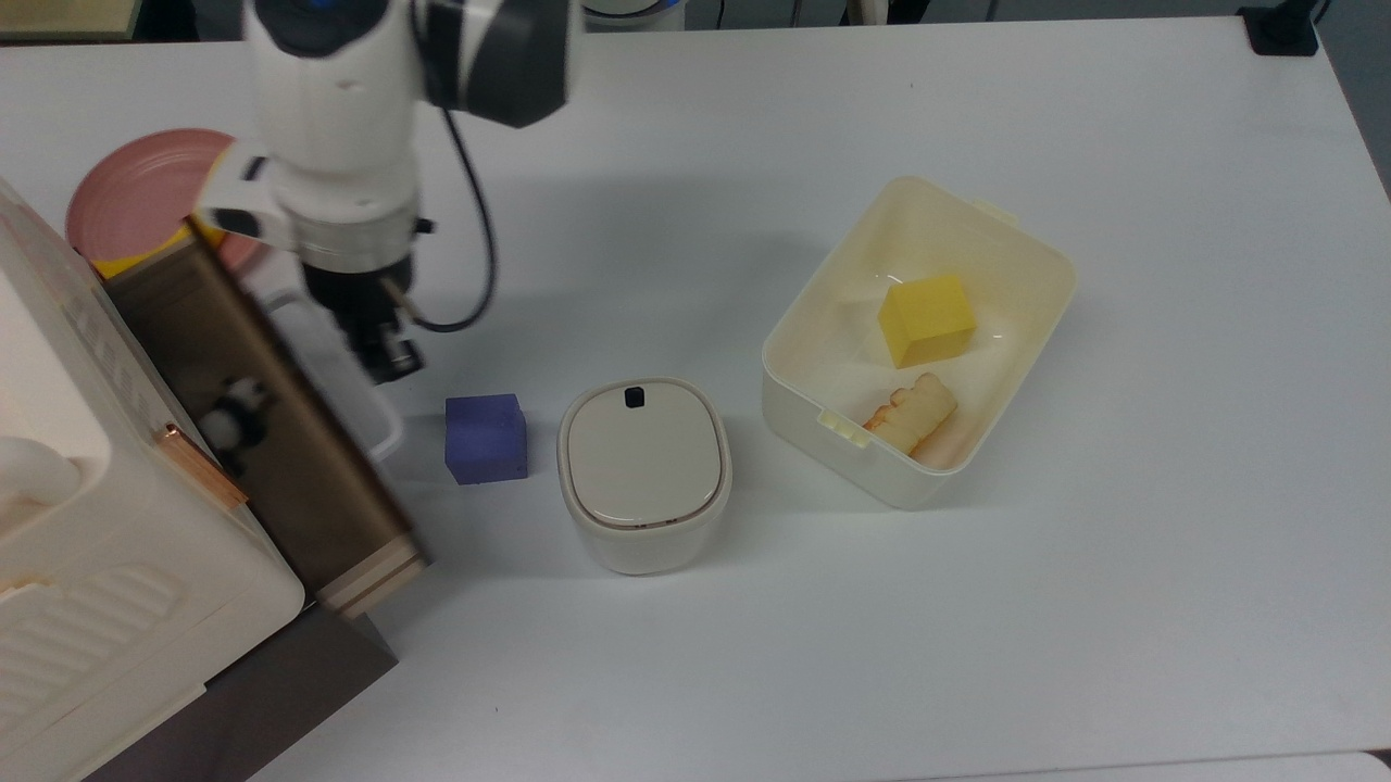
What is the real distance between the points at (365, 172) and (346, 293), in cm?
12.0
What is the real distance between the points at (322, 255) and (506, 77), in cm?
15.8
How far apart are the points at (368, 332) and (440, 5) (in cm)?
24.0
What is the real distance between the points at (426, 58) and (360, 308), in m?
0.177
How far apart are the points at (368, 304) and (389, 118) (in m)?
0.163
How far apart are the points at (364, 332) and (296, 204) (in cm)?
15.0
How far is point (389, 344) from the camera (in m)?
0.685
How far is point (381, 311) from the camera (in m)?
0.662
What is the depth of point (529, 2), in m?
0.562
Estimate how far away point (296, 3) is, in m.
0.479
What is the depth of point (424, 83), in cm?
58.2
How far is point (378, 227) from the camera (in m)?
0.582
